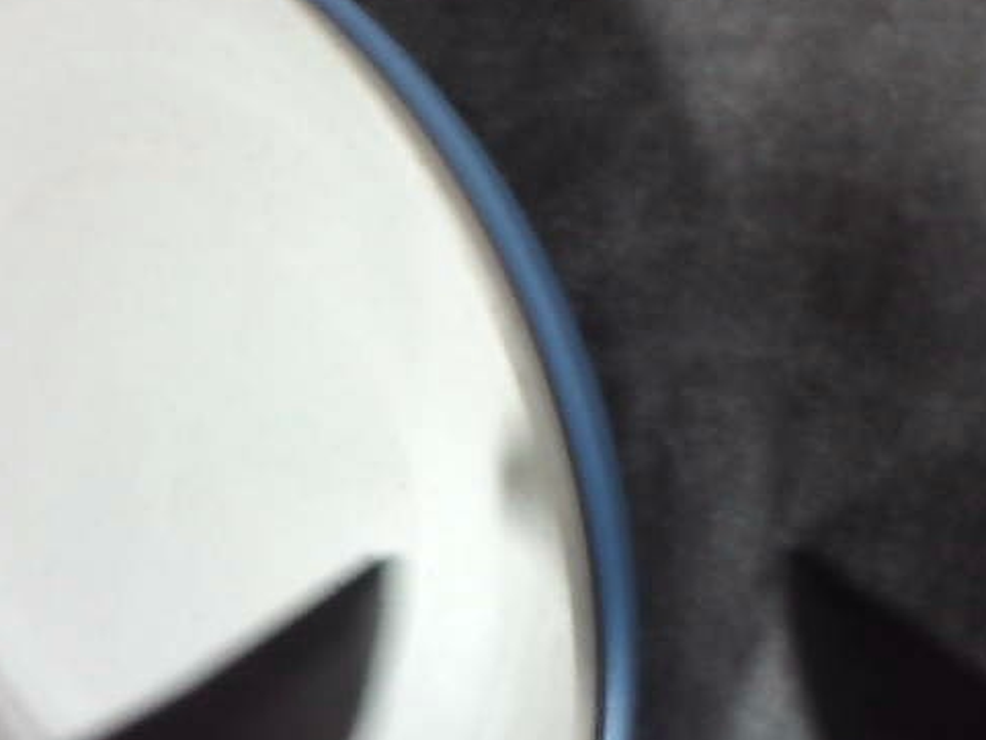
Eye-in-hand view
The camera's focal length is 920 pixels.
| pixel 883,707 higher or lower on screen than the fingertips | lower |
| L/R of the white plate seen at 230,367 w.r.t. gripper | left |
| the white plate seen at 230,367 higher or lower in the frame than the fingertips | higher |
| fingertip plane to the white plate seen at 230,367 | 4.3 cm |
